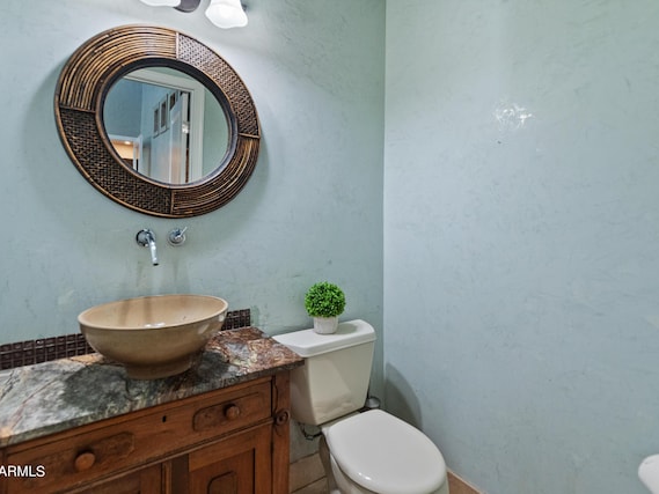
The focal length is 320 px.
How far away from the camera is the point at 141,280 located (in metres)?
1.22

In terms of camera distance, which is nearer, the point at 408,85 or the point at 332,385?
the point at 332,385

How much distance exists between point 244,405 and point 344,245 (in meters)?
0.94

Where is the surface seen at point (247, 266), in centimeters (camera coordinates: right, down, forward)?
(-36, 9, 144)

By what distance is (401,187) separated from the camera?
1756 millimetres

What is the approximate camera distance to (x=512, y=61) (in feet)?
4.15

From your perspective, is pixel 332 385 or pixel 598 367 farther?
pixel 332 385

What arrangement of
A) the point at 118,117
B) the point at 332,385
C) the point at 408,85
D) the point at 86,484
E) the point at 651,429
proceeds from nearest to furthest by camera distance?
1. the point at 86,484
2. the point at 651,429
3. the point at 118,117
4. the point at 332,385
5. the point at 408,85

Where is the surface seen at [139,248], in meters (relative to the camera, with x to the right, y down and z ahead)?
(-0.71, 0.00, 1.21)

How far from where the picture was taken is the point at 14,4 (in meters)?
1.02

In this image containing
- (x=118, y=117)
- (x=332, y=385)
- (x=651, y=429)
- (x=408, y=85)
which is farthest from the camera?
(x=408, y=85)

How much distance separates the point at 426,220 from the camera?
1.62 meters

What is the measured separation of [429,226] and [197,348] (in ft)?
3.84

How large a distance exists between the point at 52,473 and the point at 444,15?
2128mm

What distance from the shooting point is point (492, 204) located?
52.8 inches

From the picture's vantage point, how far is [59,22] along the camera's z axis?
1.08m

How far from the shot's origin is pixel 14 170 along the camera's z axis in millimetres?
1030

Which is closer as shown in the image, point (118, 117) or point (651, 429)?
point (651, 429)

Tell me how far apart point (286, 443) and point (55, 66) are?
1.45 meters

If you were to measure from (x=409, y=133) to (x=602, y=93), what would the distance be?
2.68 ft

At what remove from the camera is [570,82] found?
1.10 metres

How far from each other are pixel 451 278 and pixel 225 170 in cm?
111

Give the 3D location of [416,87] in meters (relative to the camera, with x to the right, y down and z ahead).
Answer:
(0.45, -0.82, 1.66)
